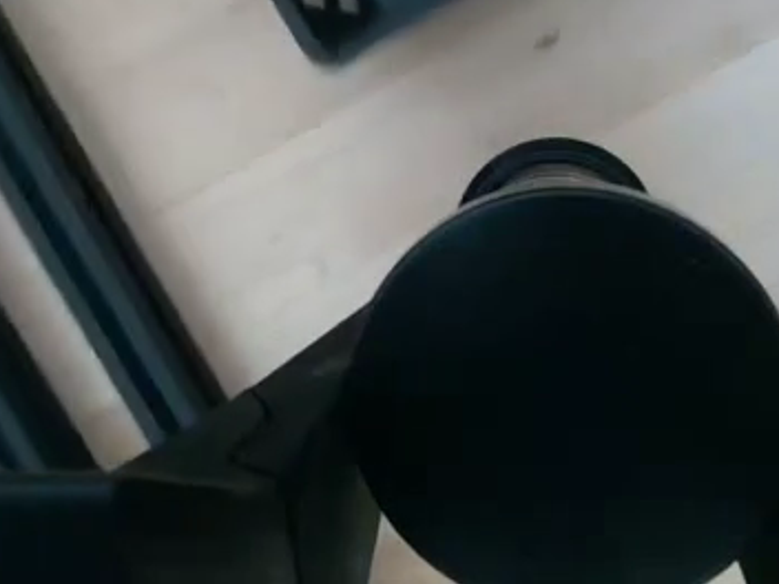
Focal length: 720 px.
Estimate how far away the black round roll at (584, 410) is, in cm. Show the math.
Real size ≈ 4.5 cm
Edge pixels: (406, 257), (741, 546)
Apparent size = √((741 − 406)² + (546 − 257)²) = 442 px
Depth = focal length × real size ÷ apparent size = 720 × 4.5 ÷ 442 = 7.3 cm
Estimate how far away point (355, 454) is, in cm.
7.6
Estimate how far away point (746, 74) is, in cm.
21.2
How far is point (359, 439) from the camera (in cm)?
7.6
